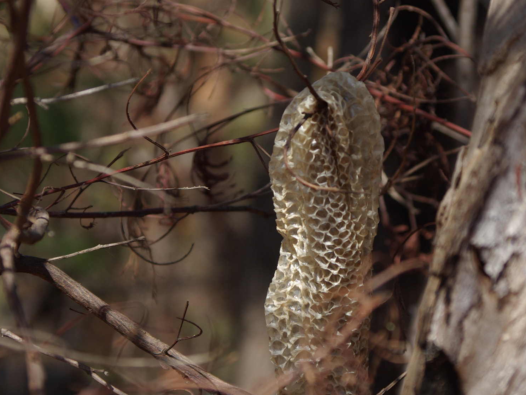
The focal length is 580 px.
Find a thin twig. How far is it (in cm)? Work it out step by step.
Location: (97, 248)
Edges: (48, 260), (145, 237)
Size in pixels = √((145 − 48)² + (260 − 237)²) = 100 px
Physical size ≈ 4.4 cm
Distance = focal length × physical size / size in pixels = 580 × 4.4 / 100 = 25.5 cm
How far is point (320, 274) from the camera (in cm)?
24.9
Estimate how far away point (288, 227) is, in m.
0.250
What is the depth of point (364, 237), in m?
0.251
